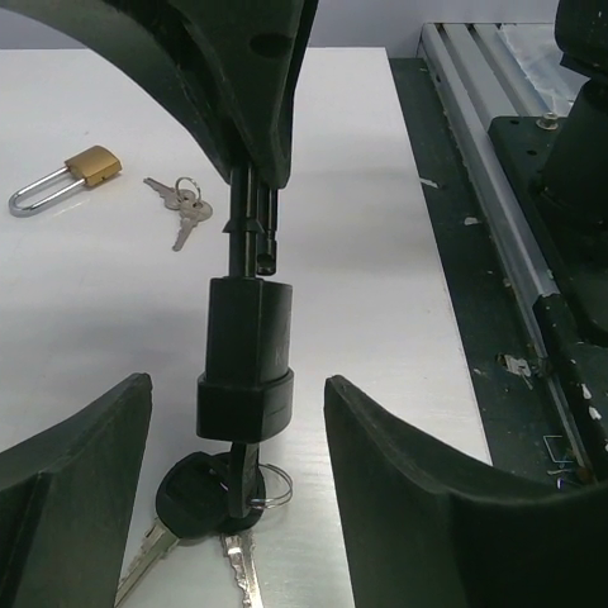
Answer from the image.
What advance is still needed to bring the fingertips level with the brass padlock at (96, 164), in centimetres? That'd be 19.6 cm.
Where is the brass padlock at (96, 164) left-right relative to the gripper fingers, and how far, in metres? About 0.093 m to the left.
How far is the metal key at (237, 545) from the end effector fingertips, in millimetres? The metal key at (237, 545) is 67 mm away.
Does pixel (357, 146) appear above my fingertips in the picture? Yes.
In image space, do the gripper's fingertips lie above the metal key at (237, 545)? Yes.
